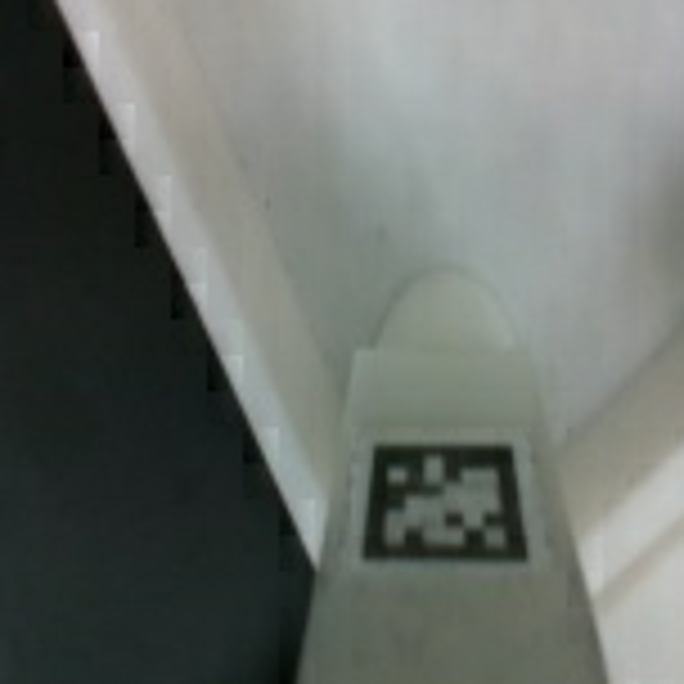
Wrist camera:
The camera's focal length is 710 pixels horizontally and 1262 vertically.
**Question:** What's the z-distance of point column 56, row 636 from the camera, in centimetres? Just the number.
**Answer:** 18.2

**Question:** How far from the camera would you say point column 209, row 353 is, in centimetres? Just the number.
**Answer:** 16.1

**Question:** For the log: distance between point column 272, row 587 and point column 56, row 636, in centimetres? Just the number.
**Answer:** 5.7

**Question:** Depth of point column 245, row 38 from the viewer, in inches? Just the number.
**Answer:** 5.8

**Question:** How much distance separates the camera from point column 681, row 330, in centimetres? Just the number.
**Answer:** 14.0

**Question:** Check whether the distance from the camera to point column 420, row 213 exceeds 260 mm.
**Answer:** no

